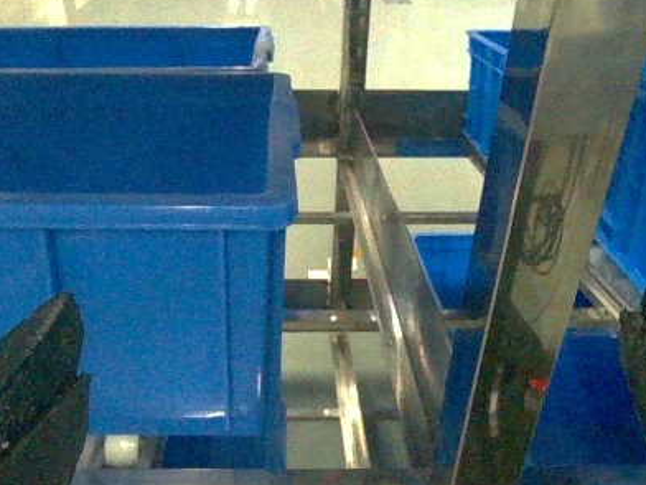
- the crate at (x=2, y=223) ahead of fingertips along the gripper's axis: 21.1 centimeters
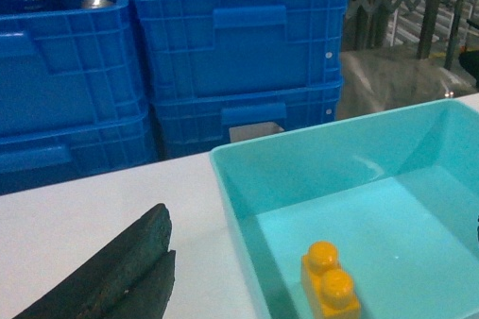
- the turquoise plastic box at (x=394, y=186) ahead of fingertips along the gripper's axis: 30.2 centimeters
